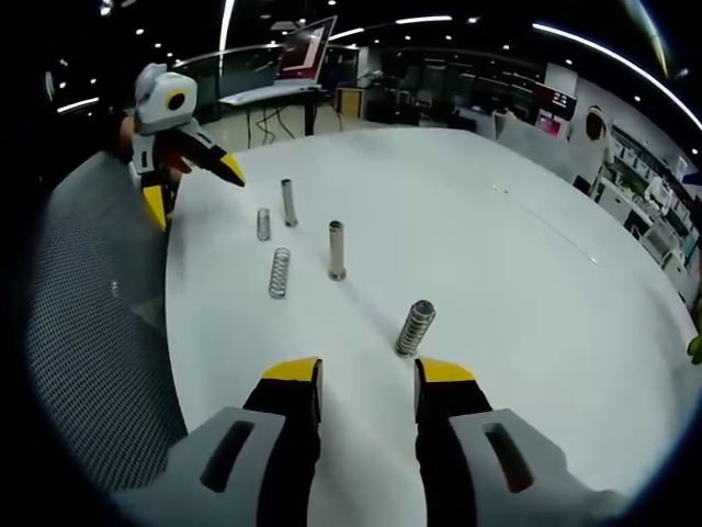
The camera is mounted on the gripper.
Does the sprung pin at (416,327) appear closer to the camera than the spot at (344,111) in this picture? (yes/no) yes
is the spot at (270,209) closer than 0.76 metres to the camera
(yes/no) yes
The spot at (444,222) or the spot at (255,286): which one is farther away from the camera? the spot at (444,222)
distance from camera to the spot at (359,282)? 0.215 metres
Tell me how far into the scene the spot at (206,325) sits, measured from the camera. 0.167 metres
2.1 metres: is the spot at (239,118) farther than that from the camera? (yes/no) yes
